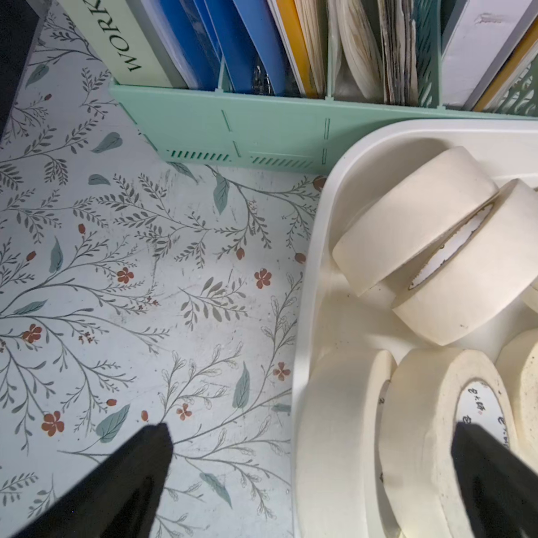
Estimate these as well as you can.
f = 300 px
Would a small leftward step of the gripper, as seen by the wrist camera, shrink its side-to-side gap to the on-edge art tape roll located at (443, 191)? No
To fix the centring error on the on-edge art tape roll, should the camera be rotated left or right? Right
